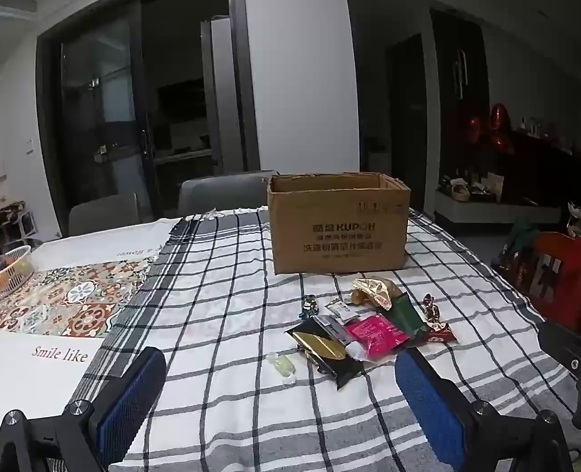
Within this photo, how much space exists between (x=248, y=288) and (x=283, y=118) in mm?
1280

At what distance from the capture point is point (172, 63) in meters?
2.826

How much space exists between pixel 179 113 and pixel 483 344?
145.89 inches

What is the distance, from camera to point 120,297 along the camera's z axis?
1.448 feet

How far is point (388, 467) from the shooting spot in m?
0.166

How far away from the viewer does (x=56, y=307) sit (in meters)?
0.415

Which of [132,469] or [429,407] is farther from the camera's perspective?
[132,469]

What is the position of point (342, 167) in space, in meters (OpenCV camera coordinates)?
(0.311, -0.413, 1.615)

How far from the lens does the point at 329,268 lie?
469 millimetres

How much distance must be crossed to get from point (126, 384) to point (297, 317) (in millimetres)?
320

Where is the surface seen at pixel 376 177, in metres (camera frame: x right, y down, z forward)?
(0.177, -0.124, 0.548)

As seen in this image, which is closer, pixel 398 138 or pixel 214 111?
pixel 214 111

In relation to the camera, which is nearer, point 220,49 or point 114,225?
point 114,225

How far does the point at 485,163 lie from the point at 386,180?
2634 mm

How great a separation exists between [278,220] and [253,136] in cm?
122.5

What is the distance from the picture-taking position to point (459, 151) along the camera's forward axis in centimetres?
229.4

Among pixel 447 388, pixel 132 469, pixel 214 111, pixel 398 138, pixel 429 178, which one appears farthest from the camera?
pixel 398 138

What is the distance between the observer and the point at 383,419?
216mm

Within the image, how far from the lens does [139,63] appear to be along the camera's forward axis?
1.307 m

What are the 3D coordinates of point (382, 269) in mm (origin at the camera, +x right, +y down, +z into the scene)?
(166, 58, 476)

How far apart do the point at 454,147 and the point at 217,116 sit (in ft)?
7.091

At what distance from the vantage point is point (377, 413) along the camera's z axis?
0.222 metres

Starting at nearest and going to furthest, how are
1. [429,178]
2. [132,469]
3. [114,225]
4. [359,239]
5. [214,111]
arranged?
[132,469] → [359,239] → [114,225] → [214,111] → [429,178]
